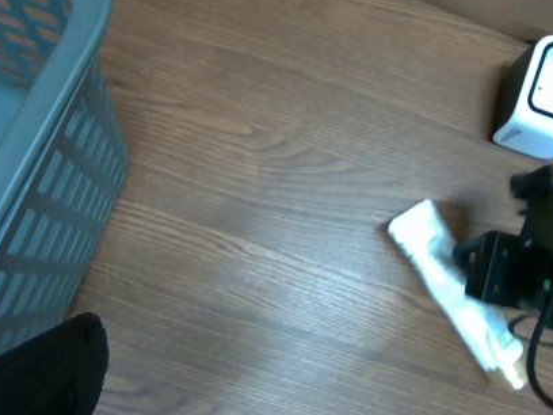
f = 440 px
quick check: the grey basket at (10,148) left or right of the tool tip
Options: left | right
left
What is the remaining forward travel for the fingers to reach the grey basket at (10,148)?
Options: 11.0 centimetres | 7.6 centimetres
11.0 centimetres
